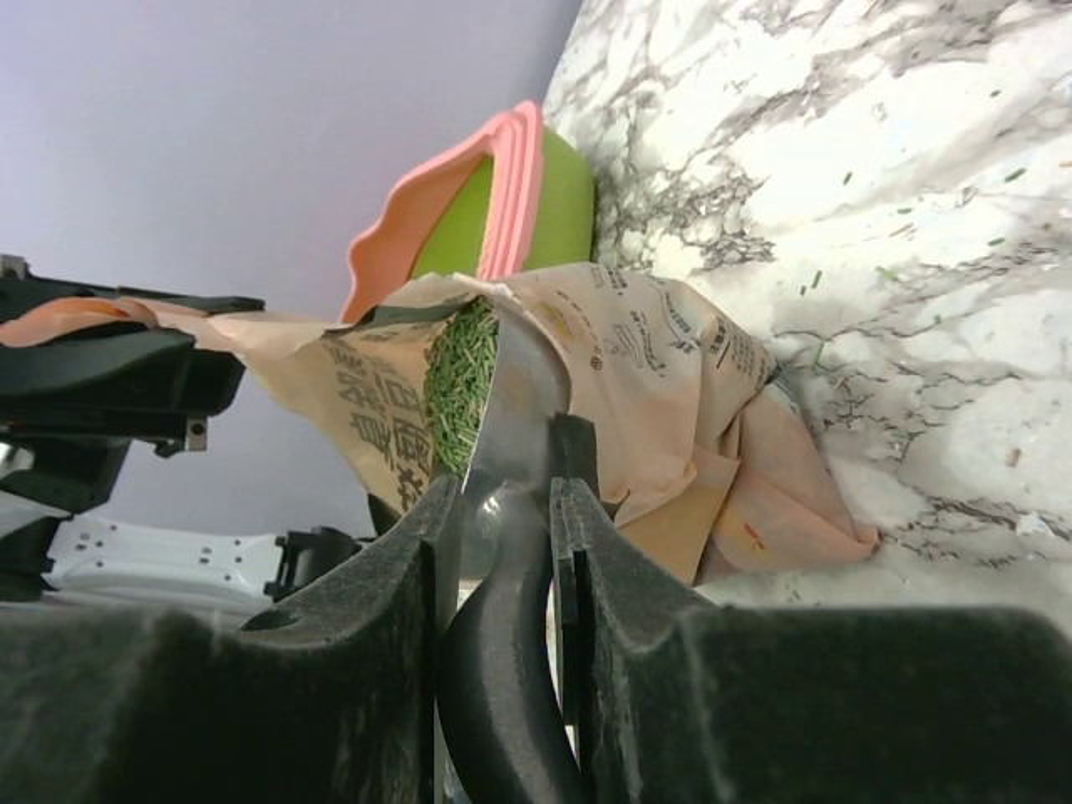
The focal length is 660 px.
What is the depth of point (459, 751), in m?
0.09
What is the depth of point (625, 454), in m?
0.23
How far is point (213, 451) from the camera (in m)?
0.87
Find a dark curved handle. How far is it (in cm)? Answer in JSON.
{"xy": [499, 716], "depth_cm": 8.9}
